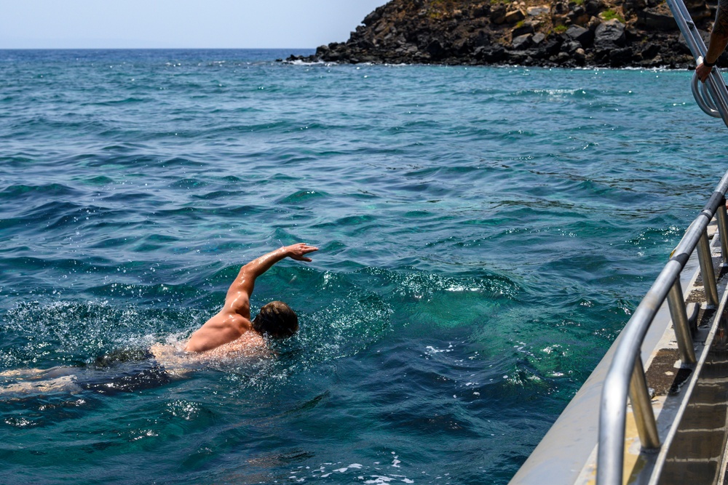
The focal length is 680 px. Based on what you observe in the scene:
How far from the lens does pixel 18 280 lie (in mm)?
8195

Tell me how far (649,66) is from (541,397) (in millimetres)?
50220

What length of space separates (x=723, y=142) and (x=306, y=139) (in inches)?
410

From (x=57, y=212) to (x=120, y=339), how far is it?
5.33 metres

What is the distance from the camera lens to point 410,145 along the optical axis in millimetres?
17125

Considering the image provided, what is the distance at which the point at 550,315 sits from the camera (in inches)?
271

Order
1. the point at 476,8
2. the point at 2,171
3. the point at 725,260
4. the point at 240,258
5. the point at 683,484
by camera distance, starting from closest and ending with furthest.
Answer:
the point at 683,484 < the point at 725,260 < the point at 240,258 < the point at 2,171 < the point at 476,8

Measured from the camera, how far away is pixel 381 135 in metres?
18.8

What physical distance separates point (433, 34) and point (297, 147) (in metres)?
53.6

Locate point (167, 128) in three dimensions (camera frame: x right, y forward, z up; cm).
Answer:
(-579, 2005, 338)

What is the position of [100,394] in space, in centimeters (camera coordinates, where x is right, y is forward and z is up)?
(-210, 543, -122)

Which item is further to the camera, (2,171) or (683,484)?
(2,171)

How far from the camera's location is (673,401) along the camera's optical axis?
9.15ft

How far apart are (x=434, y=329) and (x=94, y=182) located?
8.96 meters

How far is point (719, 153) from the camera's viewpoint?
15.2 meters

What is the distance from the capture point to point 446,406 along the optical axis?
523 cm

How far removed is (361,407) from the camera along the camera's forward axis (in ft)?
17.4

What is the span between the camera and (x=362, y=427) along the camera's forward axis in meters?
5.02

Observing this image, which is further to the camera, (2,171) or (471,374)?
(2,171)

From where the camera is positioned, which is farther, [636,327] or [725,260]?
[725,260]

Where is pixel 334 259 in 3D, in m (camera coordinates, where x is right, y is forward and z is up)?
(-0.38, 8.80, -0.22)

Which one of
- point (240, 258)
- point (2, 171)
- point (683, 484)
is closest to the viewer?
point (683, 484)

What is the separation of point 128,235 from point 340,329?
4603 millimetres
